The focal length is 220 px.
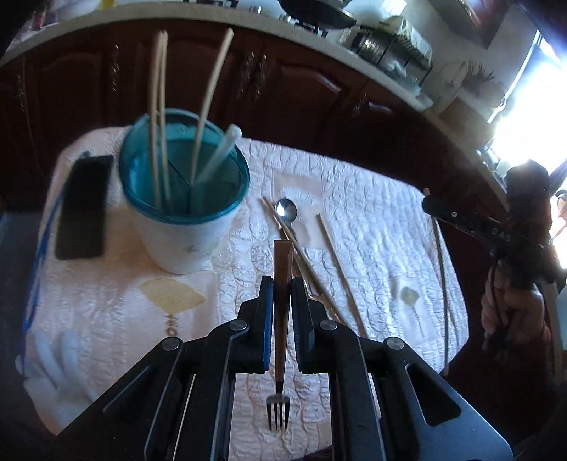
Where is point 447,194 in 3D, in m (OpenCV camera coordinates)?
(0.728, -0.162, 0.739)

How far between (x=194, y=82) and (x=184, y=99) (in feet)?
0.208

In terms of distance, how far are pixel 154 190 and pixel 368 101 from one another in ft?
2.710

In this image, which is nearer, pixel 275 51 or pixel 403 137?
pixel 275 51

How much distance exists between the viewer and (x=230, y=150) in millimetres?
201

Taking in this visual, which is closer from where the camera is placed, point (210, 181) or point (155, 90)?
point (155, 90)

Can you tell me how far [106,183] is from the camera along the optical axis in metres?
0.224

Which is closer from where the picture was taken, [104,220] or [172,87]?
[104,220]

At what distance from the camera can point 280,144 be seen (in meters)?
0.778

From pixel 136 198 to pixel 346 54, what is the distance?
711 millimetres

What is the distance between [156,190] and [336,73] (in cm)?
68.8

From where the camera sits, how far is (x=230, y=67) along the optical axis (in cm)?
47.9

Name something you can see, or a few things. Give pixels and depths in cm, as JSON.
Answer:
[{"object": "slim wooden-handled fork", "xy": [282, 270], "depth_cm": 10.9}, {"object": "teal-lined floral cup", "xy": [184, 199], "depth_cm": 20.1}, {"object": "steel spoon", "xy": [286, 209], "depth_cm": 33.2}, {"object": "quilted white cloth", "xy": [372, 220], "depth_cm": 42.5}]

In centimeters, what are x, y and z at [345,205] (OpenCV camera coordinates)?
(12.6, -5.0, 40.6)

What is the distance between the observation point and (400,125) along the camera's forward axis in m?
0.824

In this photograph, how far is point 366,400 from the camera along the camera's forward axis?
43 mm

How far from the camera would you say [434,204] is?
0.608 feet

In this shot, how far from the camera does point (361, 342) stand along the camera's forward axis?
2.80 inches
